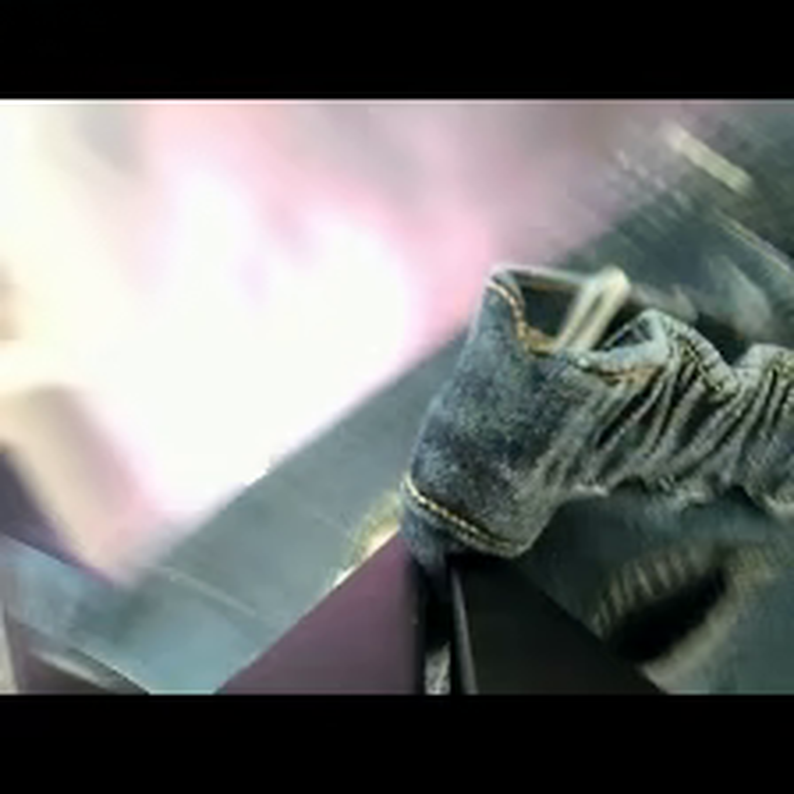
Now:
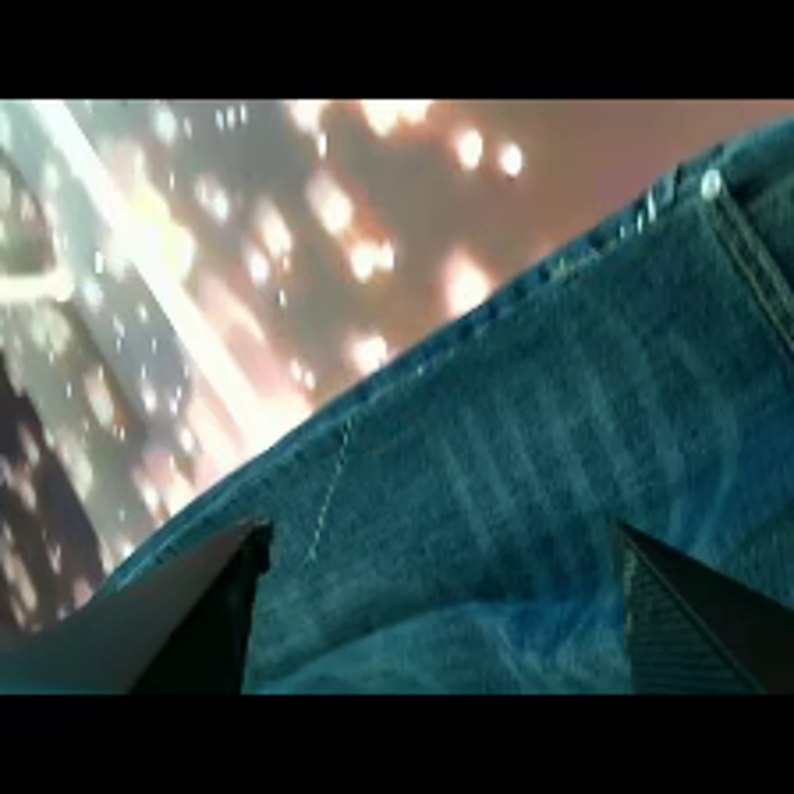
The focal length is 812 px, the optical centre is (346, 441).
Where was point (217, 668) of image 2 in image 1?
on the gripper
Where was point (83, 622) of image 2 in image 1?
on the gripper
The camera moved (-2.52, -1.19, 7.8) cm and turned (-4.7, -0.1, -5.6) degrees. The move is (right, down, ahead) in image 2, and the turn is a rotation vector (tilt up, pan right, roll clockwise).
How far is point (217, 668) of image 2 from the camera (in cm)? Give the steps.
Match in image 1: it moves with the camera, so can't triangulate
Estimated depth ≈ 14.2 cm
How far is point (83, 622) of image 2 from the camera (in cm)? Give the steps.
Match in image 1: it moves with the camera, so can't triangulate
Estimated depth ≈ 11.9 cm
